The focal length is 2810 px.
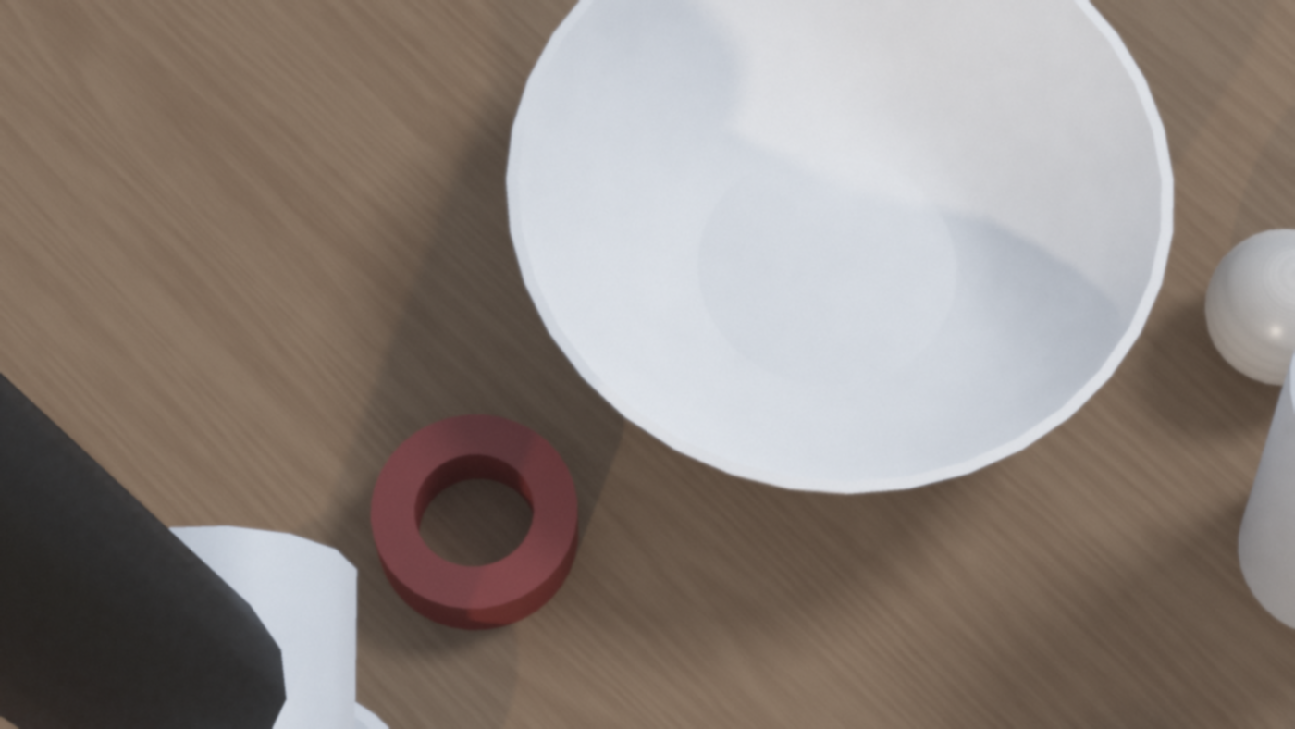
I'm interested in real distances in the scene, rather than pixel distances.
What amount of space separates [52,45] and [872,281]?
251mm

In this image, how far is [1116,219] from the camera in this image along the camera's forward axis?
0.764 meters

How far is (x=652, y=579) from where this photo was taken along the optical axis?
76.2 centimetres

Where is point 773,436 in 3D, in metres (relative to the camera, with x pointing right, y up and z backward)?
(0.034, -0.019, -0.763)

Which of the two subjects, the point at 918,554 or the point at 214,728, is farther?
the point at 918,554

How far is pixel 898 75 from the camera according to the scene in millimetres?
806

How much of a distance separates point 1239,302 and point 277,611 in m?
0.299

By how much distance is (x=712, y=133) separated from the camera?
0.806m

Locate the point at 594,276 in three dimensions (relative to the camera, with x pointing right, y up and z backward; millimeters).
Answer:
(-15, 24, -772)

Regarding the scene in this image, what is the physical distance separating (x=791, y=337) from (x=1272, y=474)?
14.9 cm

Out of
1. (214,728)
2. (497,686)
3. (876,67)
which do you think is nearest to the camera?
(214,728)

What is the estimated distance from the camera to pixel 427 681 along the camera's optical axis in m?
0.751

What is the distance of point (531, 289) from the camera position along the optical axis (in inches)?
28.82

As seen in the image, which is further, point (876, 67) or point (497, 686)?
point (876, 67)

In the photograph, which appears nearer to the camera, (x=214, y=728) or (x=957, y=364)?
(x=214, y=728)

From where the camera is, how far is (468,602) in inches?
29.11

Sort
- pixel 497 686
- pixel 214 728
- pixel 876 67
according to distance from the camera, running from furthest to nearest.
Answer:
pixel 876 67 > pixel 497 686 > pixel 214 728

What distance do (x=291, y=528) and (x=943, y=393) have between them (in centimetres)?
18.3

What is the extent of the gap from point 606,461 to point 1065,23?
0.573 ft

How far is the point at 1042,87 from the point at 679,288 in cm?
11.6

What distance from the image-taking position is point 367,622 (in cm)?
75.7

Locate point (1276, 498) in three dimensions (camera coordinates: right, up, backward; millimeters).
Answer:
(157, -33, -701)

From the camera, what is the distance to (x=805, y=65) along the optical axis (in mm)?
807
